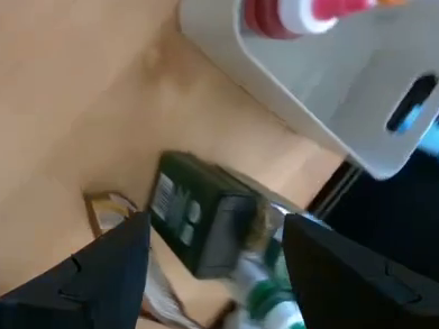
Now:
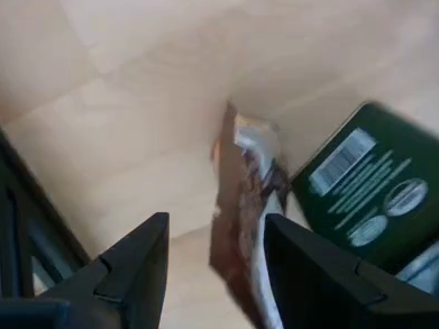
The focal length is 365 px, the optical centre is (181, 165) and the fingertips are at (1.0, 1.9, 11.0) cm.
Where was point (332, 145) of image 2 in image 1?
[154, 186]
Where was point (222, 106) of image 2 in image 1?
[82, 196]
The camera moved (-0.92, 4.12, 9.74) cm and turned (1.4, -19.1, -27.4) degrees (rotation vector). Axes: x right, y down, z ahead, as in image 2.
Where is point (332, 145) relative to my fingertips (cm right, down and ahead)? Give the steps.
Match in image 1: (154, 186)
Lens distortion: small
With the camera's turn undone = (154, 186) rotated by (-1.4, 19.1, 27.4) degrees = (264, 209)
Disparity in x = 264 − 332 = -68 px
Pixels from centre = 264 − 181 = 83 px
Depth = (focal length × move right − pixels from centre × move ahead) / disparity = (365 × (-0.92) − 83 × 9.74) / (-68) = (-335.8 − 808.42) / (-68) = -1144.22 / (-68) = 16.8 cm
Right of the camera = (x − centre x) × depth / focal length = (332 − 181) × 16.8 / 365 = 7.0 cm
Down from the camera = (y − centre y) × depth / focal length = (145 − 165) × 16.8 / 365 = -0.9 cm
From the fingertips = (right, down, depth) − fingertips = (7.0, -0.9, 16.8) − (1.0, 1.9, 11.0) = (6.0, -2.8, 5.8) cm
Between the fingers? no
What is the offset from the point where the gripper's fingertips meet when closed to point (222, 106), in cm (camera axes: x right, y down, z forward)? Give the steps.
Match in image 1: (82, 196)
Lens distortion: small
With the camera's turn undone = (82, 196) rotated by (-1.4, 19.1, 27.4) degrees = (196, 184)
Disparity in y = 184 − 106 = 78 px
Pixels from centre = 184 − 165 = 19 px
Depth = (focal length × move down − pixels from centre × move ahead) / disparity = (365 × 4.12 − 19 × 9.74) / 78 = (1503.8 − 185.06) / 78 = 1318.74 / 78 = 16.9 cm
Right of the camera = (x − centre x) × depth / focal length = (222 − 181) × 16.9 / 365 = 1.9 cm
Down from the camera = (y − centre y) × depth / focal length = (106 − 165) × 16.9 / 365 = -2.7 cm
From the fingertips = (right, down, depth) − fingertips = (1.9, -2.7, 16.9) − (1.0, 1.9, 11.0) = (0.9, -4.6, 5.9) cm
Between the fingers? no
